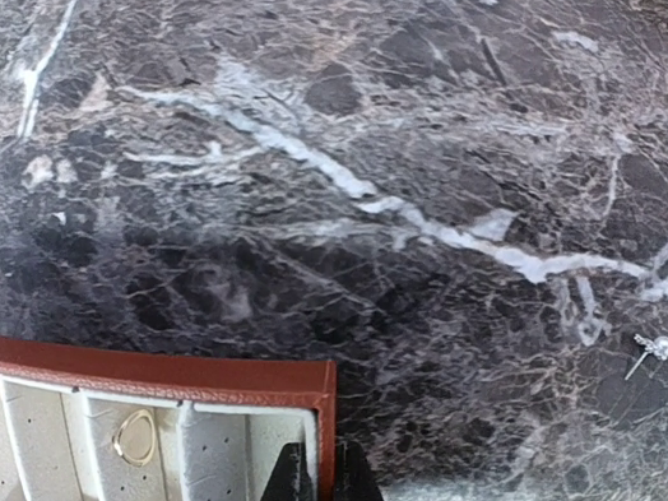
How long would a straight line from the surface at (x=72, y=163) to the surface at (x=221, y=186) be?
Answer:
6.0 centimetres.
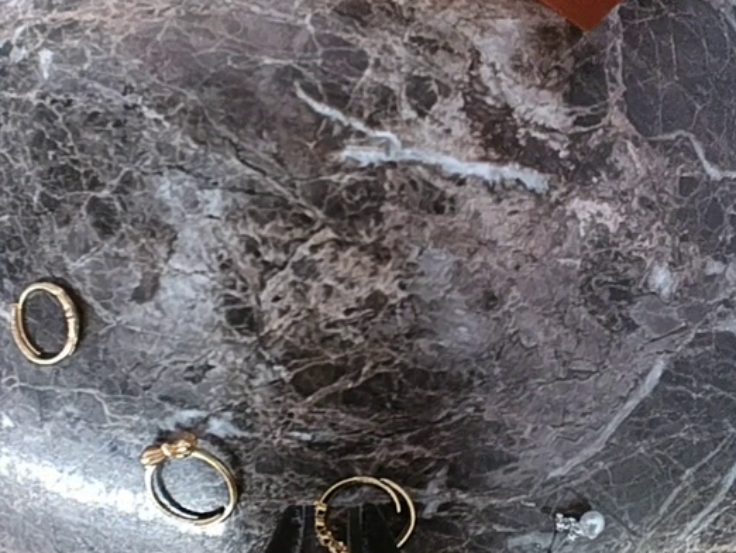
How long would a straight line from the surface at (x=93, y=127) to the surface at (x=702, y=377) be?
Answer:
16.9 centimetres.
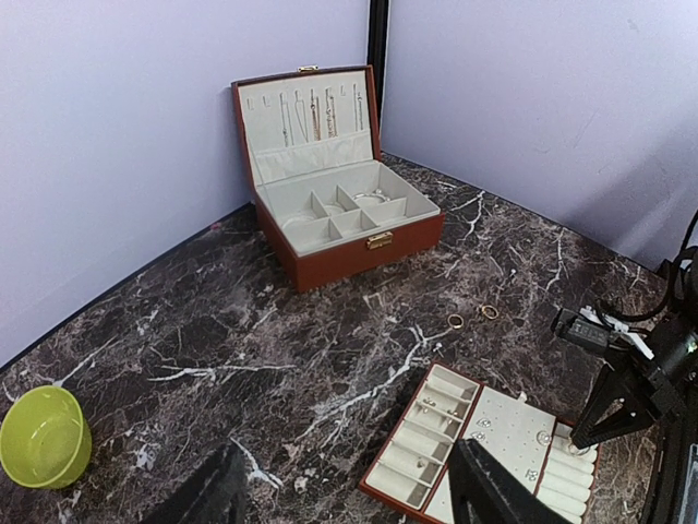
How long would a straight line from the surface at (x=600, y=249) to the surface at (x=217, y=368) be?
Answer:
65.0 centimetres.
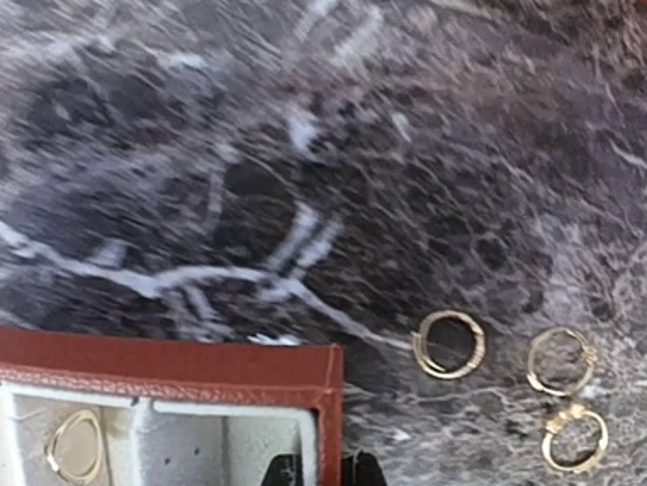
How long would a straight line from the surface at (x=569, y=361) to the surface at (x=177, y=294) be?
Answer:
12.5 centimetres.
